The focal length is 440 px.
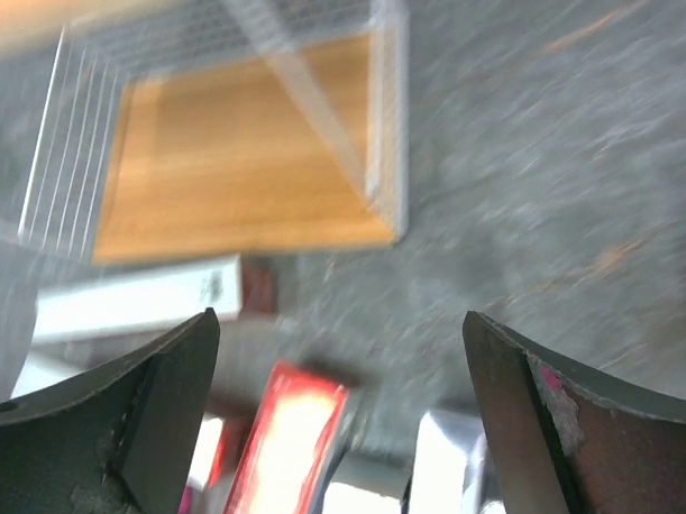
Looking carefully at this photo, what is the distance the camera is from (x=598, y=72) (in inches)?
12.37

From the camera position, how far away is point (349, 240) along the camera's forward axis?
13.22 inches

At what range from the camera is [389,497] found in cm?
25.7

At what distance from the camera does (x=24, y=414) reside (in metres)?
0.067

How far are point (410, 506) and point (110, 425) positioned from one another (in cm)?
21.8

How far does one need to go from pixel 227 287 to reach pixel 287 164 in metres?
0.121

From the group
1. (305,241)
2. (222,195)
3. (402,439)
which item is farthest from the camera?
(222,195)

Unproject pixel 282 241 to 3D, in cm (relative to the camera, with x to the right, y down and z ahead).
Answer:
(-4.8, -1.2, 35.1)

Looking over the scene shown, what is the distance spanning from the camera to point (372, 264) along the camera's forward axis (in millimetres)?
336

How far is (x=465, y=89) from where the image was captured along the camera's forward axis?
1.131 ft

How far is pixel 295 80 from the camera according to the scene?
0.385 meters

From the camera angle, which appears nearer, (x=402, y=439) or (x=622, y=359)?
(x=622, y=359)

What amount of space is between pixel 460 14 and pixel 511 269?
0.219 m

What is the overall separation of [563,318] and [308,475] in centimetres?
19.3

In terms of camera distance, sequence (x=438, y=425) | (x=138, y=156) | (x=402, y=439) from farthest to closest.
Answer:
(x=138, y=156), (x=402, y=439), (x=438, y=425)

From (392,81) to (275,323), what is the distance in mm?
212

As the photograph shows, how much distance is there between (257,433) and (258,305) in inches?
3.49

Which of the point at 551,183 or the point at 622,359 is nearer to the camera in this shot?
the point at 622,359

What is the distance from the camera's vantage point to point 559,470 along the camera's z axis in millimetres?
84

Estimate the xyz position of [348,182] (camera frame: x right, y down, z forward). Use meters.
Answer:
(0.004, -0.058, 0.344)

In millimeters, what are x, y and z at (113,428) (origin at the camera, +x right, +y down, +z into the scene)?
(-43, 32, 82)

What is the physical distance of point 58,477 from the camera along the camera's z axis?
0.217ft

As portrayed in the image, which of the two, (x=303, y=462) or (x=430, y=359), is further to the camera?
(x=430, y=359)
